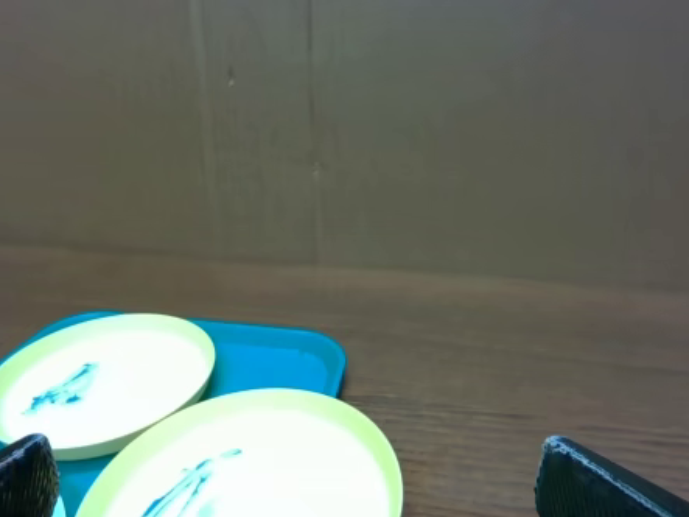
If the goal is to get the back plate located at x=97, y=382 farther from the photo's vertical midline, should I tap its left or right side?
right
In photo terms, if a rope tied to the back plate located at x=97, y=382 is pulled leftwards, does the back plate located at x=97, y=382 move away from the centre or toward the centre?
away from the centre
